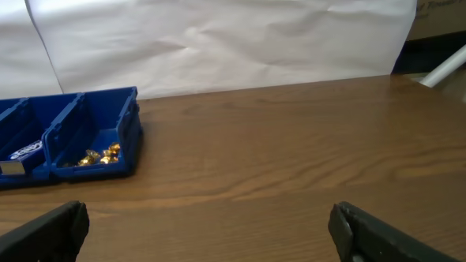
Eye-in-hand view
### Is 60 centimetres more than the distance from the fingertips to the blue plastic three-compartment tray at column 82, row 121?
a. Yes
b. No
a. Yes

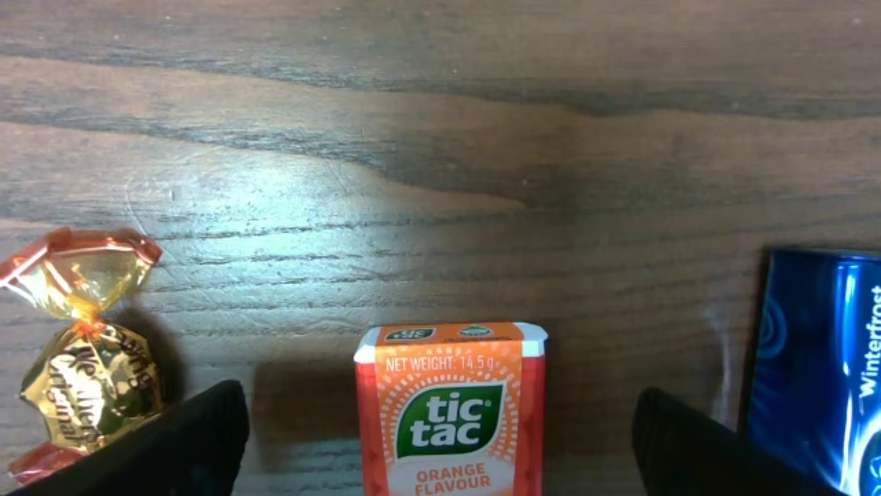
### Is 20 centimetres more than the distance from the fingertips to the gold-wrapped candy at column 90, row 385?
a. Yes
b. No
a. Yes

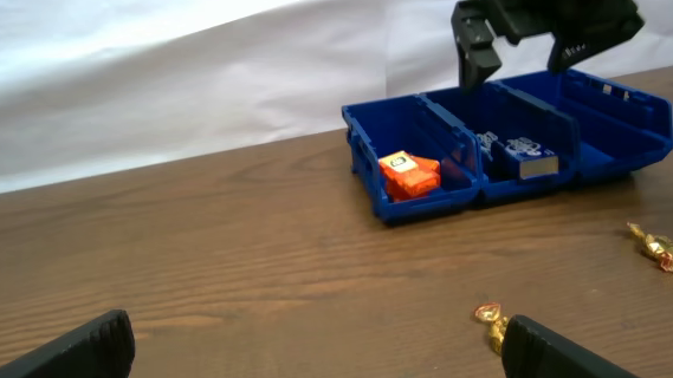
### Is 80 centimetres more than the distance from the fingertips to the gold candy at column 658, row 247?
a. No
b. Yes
b. Yes

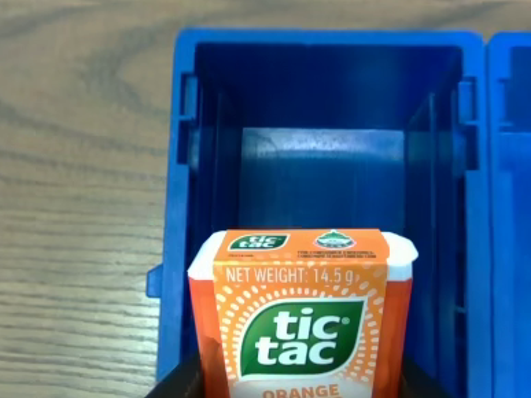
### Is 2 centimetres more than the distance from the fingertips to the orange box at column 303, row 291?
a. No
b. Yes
a. No

